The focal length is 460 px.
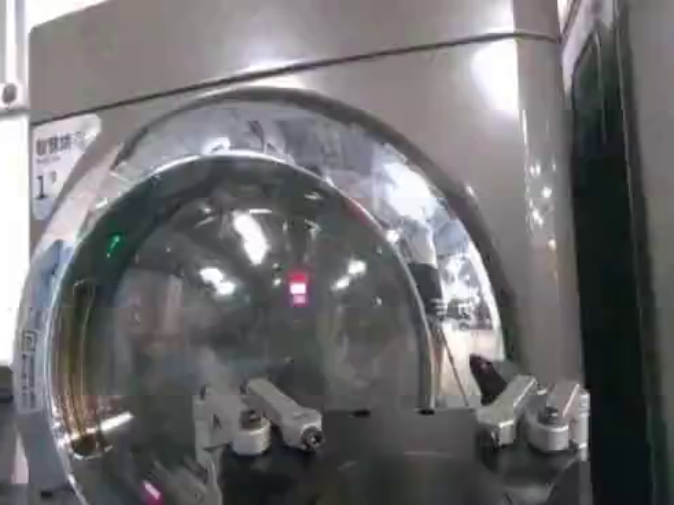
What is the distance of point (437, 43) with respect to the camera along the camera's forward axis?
43.3cm

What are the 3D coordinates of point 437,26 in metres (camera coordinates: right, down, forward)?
(0.096, -0.216, 0.432)

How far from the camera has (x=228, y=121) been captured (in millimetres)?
488

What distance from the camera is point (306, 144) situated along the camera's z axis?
46.7cm

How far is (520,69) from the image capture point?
419 millimetres

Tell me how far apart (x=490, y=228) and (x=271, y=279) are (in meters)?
0.23

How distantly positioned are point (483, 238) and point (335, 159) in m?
0.17

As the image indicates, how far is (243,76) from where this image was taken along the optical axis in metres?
0.49

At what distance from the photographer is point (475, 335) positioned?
42.0 centimetres

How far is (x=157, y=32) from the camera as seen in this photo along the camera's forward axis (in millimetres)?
515

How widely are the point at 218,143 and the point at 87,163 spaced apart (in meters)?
0.18

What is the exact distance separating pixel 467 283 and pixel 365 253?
105 millimetres

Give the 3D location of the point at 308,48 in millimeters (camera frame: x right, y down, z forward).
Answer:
(-29, -207, 468)

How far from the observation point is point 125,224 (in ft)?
1.69

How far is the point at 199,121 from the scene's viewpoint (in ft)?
1.63

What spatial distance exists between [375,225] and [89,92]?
0.37 metres

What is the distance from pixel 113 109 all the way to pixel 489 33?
422mm

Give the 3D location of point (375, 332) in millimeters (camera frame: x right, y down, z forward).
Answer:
(39, 81, 455)
